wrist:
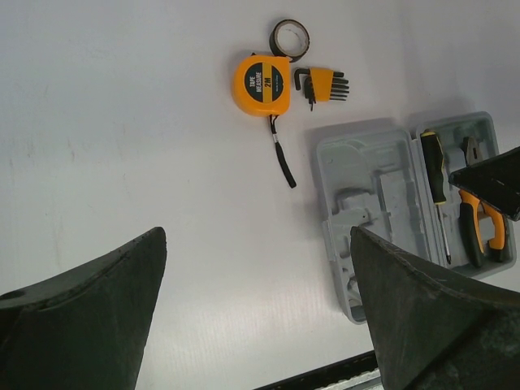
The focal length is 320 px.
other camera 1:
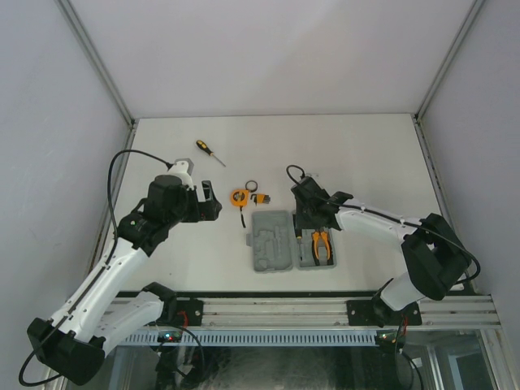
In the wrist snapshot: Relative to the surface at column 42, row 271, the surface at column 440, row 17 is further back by 4.9 inches.
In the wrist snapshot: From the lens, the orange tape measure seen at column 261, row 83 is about 12.4 inches away.
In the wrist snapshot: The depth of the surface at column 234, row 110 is 12.9 inches.
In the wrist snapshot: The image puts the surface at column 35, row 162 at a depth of 10.9 inches.
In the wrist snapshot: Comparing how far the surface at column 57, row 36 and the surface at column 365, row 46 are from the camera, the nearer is the surface at column 57, row 36.
